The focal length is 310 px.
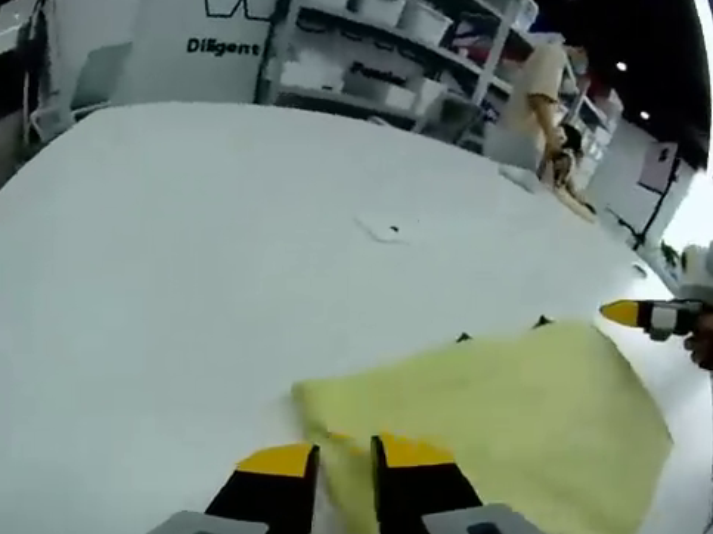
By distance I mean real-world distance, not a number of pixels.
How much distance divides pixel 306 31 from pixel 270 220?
7.807 ft

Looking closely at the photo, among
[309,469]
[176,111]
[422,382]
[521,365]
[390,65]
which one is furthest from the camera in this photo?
[390,65]

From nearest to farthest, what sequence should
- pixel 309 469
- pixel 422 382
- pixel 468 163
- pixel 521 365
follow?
pixel 309 469 → pixel 422 382 → pixel 521 365 → pixel 468 163

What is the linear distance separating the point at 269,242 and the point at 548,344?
255 millimetres

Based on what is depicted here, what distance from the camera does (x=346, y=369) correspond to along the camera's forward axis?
0.556ft

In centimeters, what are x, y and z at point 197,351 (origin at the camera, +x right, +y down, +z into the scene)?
(-8.5, 4.4, 14.7)

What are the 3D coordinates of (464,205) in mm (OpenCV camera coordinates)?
(172, -99, 473)

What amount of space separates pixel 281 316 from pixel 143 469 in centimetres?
12.0

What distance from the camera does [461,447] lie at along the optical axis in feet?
0.45

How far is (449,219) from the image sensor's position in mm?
400

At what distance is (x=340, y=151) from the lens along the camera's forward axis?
0.50 meters

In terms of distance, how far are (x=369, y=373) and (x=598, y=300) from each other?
1.500 feet

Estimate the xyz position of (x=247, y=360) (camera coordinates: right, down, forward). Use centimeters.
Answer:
(-5.8, 4.9, 15.4)

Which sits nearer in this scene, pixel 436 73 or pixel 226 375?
pixel 226 375

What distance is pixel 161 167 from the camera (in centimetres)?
30.1

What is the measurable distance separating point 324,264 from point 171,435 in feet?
0.53

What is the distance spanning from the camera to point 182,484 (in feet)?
0.30

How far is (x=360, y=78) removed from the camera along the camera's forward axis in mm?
2289

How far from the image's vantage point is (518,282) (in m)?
0.33

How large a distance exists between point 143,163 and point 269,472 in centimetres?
37.7

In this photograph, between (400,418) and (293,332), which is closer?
(400,418)

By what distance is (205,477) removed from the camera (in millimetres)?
99

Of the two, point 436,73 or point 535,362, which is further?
point 436,73
